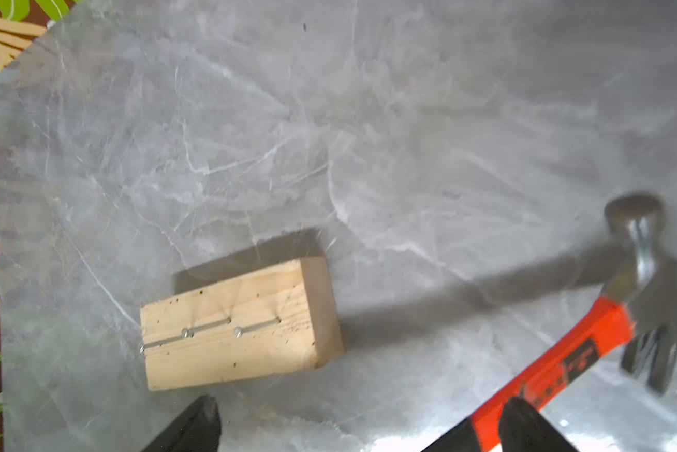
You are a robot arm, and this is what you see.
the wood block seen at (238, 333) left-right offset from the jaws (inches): 4.0 left
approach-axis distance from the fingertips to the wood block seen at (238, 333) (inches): 6.2
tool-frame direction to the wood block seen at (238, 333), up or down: down
